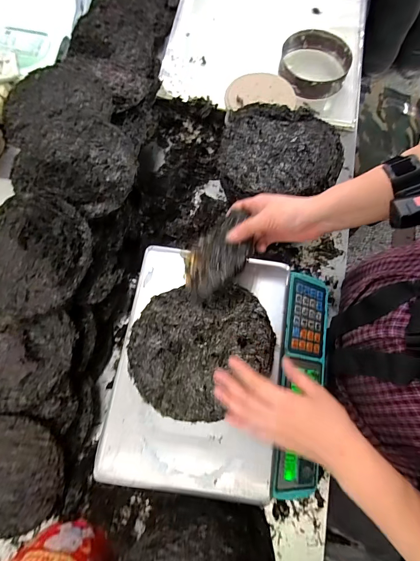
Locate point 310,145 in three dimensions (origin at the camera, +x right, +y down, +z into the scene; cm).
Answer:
(17.4, -23.5, 52.9)

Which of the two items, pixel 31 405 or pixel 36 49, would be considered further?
pixel 36 49

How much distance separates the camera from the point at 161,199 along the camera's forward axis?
2.354 ft

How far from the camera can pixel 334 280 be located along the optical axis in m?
0.67

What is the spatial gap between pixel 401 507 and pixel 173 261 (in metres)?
0.40

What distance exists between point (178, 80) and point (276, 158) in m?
0.45

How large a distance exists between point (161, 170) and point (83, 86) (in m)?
0.22

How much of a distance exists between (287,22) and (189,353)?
3.565ft

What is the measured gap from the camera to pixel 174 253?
1.719 ft

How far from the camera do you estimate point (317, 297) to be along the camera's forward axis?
1.783ft

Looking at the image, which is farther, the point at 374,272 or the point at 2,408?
the point at 2,408

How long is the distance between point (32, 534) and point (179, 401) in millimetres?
373

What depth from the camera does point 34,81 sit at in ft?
2.03

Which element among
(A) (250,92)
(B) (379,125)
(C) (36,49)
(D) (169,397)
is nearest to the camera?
(D) (169,397)

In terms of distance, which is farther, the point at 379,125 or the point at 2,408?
the point at 379,125

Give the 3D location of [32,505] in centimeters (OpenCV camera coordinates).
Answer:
(-28.6, 36.3, 56.1)

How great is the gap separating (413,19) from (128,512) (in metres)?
2.23

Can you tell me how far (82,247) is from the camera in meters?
0.54

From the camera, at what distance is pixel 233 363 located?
15.25 inches

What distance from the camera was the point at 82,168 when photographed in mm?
554

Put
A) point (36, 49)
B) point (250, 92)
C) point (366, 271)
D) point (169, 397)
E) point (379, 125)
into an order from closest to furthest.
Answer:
point (169, 397) < point (366, 271) < point (250, 92) < point (36, 49) < point (379, 125)

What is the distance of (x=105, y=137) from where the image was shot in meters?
0.58

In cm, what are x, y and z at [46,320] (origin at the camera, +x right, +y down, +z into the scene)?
(-26.8, 6.5, 55.3)
